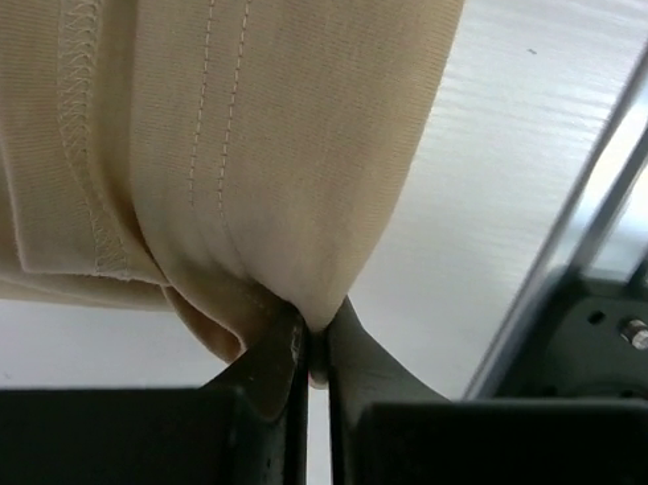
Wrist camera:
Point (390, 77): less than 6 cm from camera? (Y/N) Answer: N.
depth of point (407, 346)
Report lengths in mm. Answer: Around 205 mm.
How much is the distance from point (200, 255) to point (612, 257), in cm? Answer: 15.2 cm
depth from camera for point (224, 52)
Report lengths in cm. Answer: I'd say 11.4 cm.
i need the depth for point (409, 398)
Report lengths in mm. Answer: It's 74 mm away.
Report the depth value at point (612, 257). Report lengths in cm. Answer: Estimated at 19.4 cm.
